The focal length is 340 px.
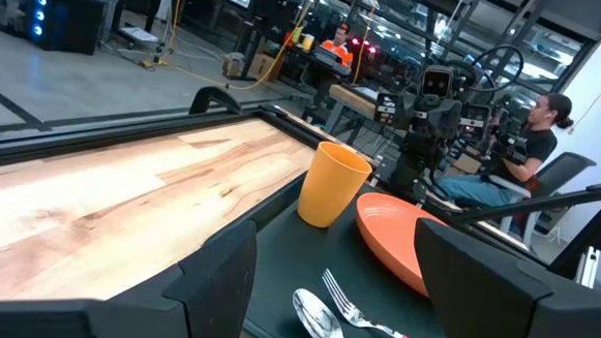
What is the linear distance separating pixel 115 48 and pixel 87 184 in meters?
3.962

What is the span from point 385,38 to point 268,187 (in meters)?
4.073

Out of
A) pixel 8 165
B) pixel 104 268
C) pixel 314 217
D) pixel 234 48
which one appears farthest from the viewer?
pixel 234 48

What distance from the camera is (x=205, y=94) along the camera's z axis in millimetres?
688

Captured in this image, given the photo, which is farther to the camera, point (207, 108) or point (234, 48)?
point (234, 48)

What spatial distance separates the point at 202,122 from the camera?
59.2cm

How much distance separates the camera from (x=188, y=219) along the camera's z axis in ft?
1.176

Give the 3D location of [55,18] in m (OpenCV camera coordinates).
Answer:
(-1.994, -1.228, 2.746)

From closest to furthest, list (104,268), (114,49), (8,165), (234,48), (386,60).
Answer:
(104,268) → (8,165) → (114,49) → (386,60) → (234,48)

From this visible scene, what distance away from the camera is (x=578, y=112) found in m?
3.679

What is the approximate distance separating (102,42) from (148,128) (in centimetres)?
377.8

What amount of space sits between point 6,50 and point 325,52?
9.024ft

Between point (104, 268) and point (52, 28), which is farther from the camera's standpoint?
point (52, 28)

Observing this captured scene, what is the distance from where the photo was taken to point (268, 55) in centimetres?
459.3

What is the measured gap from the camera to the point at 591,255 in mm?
621

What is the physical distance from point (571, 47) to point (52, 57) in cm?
533.5

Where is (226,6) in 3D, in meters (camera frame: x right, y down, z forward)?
(-1.079, -2.353, 4.894)

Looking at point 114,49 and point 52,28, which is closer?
point 52,28

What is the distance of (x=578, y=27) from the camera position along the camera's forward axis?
12.629 ft

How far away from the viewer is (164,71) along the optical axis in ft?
12.203

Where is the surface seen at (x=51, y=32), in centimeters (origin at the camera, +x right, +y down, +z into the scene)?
(-205.6, -112.6, 278.2)

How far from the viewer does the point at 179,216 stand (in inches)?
14.06

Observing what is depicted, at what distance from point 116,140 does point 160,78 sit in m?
3.426
